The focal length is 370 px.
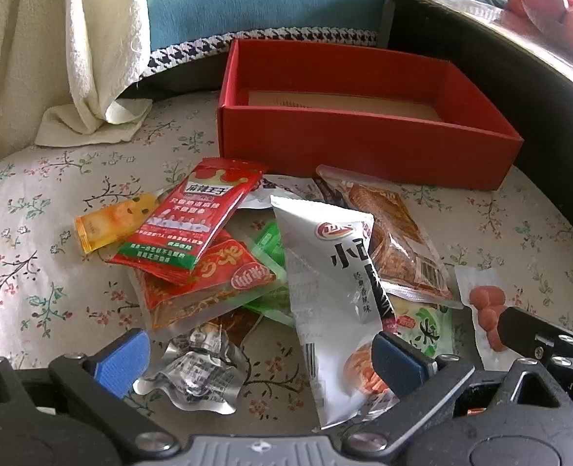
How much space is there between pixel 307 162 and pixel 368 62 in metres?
0.203

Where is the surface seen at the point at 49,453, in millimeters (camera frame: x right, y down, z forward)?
(-41, 39, 45)

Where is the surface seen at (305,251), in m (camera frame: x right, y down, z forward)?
(0.010, 0.010, 0.201)

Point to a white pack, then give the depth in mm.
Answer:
(331, 296), 194 mm

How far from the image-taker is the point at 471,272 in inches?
10.17

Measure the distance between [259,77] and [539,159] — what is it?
1.178 feet

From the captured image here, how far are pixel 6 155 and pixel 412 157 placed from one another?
0.442m

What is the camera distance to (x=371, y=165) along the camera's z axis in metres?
0.314

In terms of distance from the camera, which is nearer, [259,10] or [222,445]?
[222,445]

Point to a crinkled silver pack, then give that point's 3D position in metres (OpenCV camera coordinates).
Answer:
[194, 374], at (-0.048, 0.075, 0.177)

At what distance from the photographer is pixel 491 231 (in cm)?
31.1

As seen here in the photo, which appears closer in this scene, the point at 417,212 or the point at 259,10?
the point at 417,212

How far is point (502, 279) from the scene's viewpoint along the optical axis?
10.88 inches

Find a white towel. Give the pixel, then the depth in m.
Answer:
(13, 32), 0.246 m

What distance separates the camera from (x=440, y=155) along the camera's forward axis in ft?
1.001

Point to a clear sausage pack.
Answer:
(484, 306)

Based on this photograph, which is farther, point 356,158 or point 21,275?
point 356,158

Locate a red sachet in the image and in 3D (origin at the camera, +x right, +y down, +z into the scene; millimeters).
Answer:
(189, 213), at (-66, -13, 243)

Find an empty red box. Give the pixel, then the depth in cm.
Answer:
(360, 145), 29.7 cm

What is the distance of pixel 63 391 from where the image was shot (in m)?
0.072

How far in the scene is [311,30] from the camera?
1.397 feet

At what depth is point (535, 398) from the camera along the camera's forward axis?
79 millimetres
